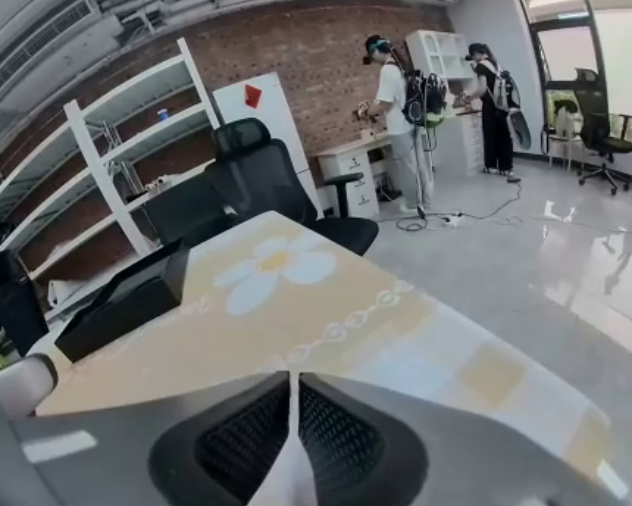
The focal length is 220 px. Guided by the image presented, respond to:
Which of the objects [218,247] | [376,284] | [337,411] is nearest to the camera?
[337,411]

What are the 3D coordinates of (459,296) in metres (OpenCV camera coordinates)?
(0.770, 0.223, 1.078)

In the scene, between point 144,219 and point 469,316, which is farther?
point 144,219

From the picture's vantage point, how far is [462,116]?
7.144ft

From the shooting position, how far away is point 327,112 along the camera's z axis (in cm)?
224.2

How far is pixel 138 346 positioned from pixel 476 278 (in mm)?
1469

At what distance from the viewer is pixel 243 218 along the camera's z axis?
43.02 inches

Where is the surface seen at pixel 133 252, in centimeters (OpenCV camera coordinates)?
(-198.4, -2.9, 196.7)

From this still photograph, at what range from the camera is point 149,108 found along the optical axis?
158.7cm

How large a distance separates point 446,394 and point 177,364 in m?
0.22

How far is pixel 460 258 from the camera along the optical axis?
4.345ft

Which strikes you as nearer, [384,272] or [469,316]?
[384,272]

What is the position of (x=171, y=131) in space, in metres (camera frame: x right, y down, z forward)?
(-1.166, -1.019, 1.490)

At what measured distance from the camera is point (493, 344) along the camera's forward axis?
4.43 inches

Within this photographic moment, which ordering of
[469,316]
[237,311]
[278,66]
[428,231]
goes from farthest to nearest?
[278,66]
[428,231]
[469,316]
[237,311]

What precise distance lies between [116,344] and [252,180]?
1.07 m

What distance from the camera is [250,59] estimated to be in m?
1.80

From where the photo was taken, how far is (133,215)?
1.77 m

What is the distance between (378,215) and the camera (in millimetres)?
2236

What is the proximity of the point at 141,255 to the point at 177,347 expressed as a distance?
5.921 ft

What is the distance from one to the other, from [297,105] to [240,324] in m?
2.52

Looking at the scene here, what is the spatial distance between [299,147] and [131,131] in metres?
1.66
